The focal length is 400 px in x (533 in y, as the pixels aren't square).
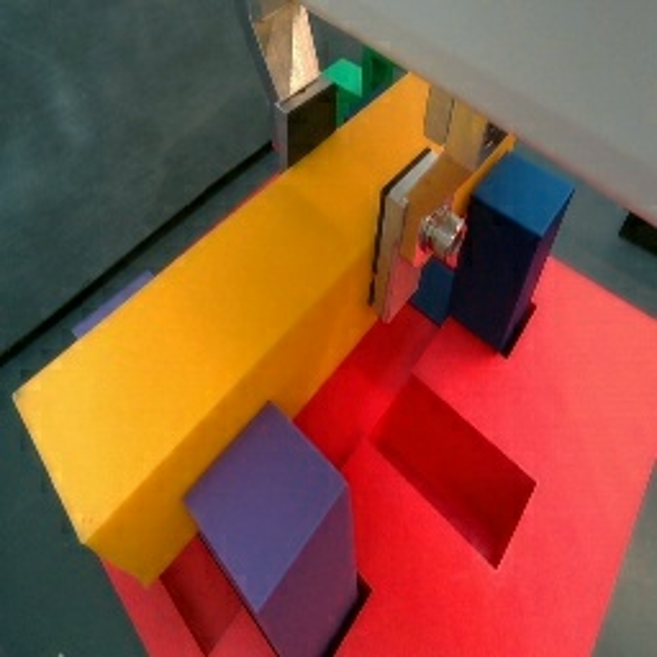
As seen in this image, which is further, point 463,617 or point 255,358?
point 463,617

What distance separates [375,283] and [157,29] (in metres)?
0.301

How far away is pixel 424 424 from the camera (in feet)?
0.639

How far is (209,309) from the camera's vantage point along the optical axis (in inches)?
4.15

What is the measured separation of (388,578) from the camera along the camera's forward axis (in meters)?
0.146

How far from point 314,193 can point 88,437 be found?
8.1 cm

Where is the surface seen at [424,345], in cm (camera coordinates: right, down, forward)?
(5.4, 0.5, 20.7)

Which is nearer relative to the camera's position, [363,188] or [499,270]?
[363,188]

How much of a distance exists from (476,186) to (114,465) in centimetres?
14.8

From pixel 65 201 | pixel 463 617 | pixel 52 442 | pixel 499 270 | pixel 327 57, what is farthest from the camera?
pixel 327 57

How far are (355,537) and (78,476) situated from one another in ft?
0.333

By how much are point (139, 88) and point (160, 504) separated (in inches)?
11.83

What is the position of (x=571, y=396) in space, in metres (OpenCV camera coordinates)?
(0.111, 0.022, 0.177)

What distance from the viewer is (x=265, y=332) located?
0.102m

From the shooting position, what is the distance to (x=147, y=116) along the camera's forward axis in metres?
0.317

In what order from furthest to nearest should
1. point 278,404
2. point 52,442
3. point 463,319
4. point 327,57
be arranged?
point 327,57 → point 463,319 → point 278,404 → point 52,442

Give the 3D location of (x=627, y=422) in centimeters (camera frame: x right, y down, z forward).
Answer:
(13.1, 2.9, 17.0)

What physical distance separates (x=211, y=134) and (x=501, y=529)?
0.309 m

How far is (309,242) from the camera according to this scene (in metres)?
0.118

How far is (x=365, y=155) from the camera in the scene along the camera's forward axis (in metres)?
0.138

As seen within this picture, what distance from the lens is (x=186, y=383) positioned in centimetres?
9.5

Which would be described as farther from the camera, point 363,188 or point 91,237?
point 91,237

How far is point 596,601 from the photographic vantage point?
5.47 inches
